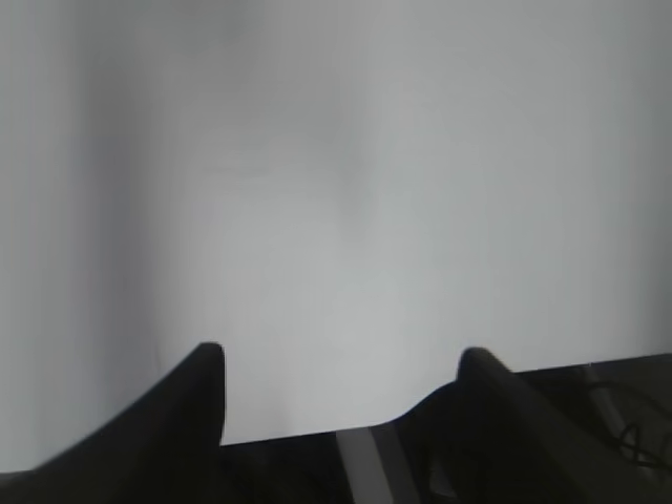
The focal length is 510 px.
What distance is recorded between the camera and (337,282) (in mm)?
337

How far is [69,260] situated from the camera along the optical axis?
32.7cm

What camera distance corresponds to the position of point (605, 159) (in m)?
0.333

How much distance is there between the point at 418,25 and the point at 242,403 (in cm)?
26.7

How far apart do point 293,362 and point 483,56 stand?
230 millimetres

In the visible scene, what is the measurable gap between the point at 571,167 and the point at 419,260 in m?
0.114

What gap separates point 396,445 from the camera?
0.362 meters

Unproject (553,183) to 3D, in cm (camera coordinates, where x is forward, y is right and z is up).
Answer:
(33.4, 14.0, 3.3)

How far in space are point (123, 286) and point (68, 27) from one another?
0.519 ft

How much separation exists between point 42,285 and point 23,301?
16 millimetres

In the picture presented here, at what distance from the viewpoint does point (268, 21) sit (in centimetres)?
31.2

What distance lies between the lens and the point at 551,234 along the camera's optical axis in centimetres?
33.9

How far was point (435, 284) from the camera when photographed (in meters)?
0.340

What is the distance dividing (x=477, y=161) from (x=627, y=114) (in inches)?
3.88

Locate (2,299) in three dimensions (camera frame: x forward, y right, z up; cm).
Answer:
(32.8, -21.0, -4.1)

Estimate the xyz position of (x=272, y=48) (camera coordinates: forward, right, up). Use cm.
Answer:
(31.4, -3.9, 11.3)

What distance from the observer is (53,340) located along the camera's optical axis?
0.333 metres

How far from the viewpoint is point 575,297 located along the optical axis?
34.6cm
